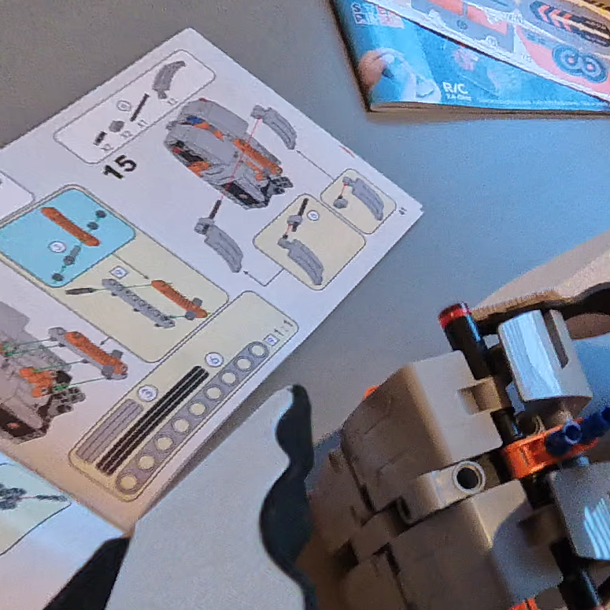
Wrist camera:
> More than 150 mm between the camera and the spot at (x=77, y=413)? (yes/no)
Yes
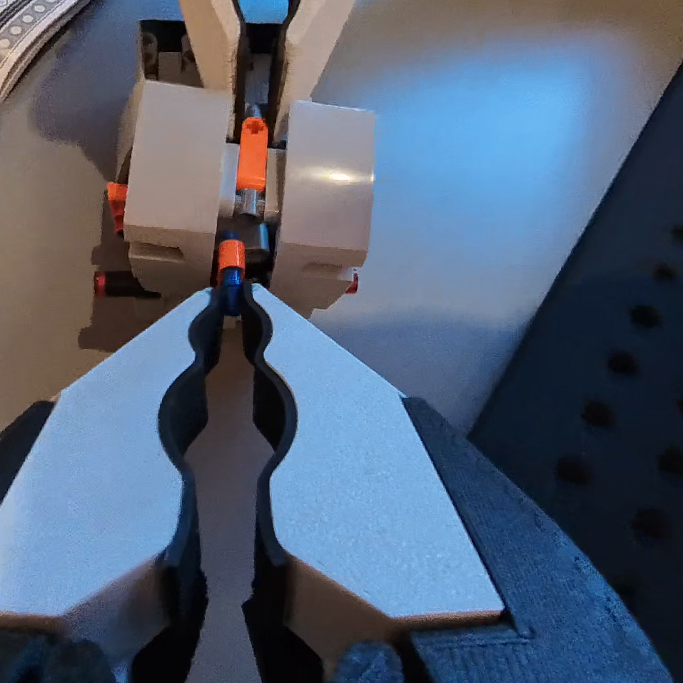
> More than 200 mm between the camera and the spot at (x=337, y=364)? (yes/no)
No
